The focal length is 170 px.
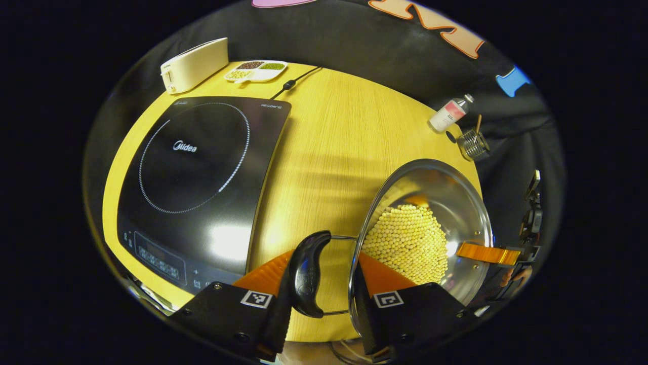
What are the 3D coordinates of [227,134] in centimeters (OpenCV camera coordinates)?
(-13.7, -8.3, 18.7)

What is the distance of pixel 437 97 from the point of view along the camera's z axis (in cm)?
36.1

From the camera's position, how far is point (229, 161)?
0.582 feet

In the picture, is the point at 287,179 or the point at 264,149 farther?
the point at 287,179

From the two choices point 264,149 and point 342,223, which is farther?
point 342,223

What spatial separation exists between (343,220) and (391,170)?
0.468 feet

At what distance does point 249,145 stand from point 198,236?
5.81 inches

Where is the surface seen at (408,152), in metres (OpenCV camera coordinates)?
(0.183, -0.086, 0.314)

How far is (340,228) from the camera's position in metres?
0.227

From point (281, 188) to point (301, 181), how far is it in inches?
1.26

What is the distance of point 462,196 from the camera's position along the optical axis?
179 millimetres

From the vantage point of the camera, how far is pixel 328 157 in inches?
10.31

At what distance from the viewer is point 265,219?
0.206 meters

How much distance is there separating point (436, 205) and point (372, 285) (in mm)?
200

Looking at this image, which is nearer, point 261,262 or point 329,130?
point 261,262

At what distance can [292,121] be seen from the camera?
271 millimetres

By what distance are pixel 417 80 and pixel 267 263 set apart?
59.9cm

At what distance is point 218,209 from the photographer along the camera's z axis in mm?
158

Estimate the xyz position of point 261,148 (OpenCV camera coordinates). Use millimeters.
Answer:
(-83, -56, 194)

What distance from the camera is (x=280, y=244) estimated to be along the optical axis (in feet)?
0.653

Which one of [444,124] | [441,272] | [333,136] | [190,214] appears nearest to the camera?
[190,214]

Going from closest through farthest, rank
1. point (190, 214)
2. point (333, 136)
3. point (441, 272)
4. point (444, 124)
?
point (190, 214) < point (441, 272) < point (333, 136) < point (444, 124)

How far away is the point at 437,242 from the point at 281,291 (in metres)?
0.229
